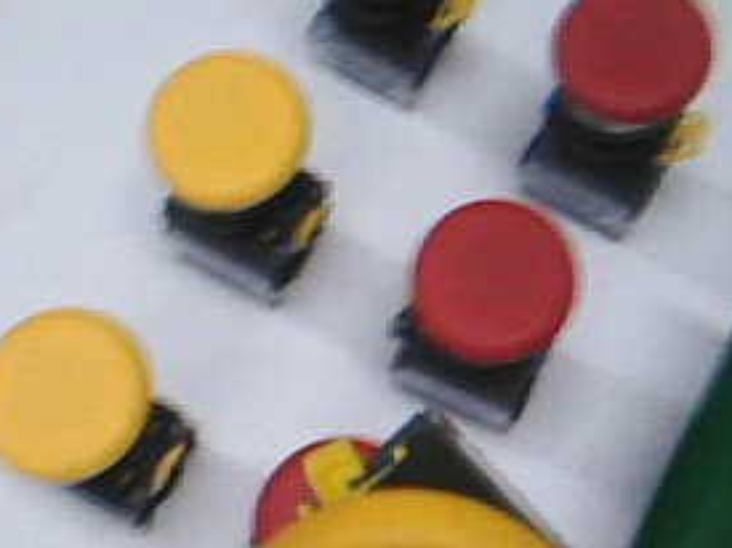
The yellow button at 227,118 has a depth from the camera of 11.9 in.
In reality, the yellow button at 227,118 is 1.4 in wide.
